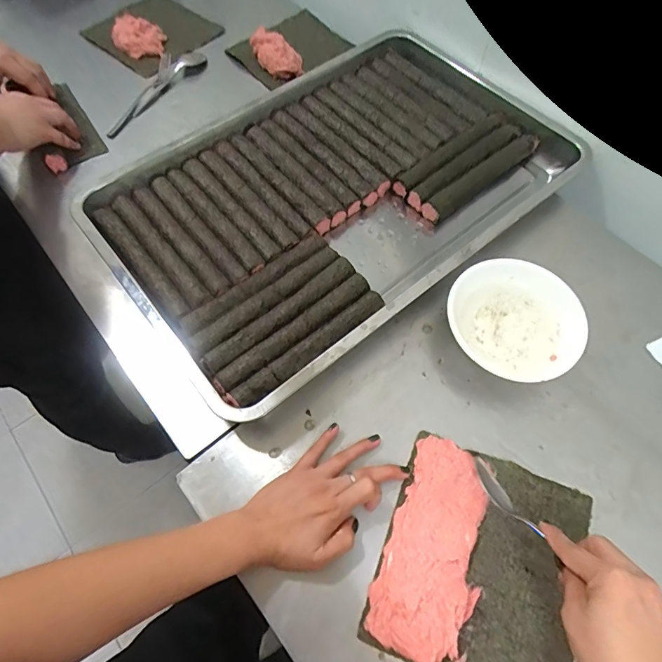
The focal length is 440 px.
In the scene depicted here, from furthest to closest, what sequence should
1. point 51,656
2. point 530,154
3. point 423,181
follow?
1. point 530,154
2. point 423,181
3. point 51,656

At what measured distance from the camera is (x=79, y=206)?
539mm

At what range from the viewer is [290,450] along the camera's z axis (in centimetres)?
45.1

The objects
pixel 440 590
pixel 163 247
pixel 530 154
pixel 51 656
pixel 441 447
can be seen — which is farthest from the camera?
pixel 530 154

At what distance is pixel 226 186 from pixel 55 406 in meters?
0.575

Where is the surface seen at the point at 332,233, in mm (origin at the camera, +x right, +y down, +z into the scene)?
(2, -131, 584)

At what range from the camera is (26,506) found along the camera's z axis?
122.2 cm

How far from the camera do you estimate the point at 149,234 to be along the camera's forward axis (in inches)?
20.77

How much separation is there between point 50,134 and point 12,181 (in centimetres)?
8.7

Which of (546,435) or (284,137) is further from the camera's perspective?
(284,137)

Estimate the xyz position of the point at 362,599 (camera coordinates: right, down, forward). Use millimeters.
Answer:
(29, 243, 394)

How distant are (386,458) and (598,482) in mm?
213

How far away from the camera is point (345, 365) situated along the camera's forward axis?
494 mm

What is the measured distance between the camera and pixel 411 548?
405mm

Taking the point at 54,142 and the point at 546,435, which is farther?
the point at 54,142

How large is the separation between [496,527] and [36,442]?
4.252 feet

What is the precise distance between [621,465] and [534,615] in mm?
174

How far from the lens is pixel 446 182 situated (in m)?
0.581

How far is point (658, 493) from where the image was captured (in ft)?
1.429

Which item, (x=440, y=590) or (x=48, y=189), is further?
(x=48, y=189)

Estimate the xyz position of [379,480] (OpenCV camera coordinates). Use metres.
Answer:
(0.047, 0.144, 0.422)

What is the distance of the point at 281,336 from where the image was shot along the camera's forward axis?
1.571ft

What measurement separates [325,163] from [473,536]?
47.8cm
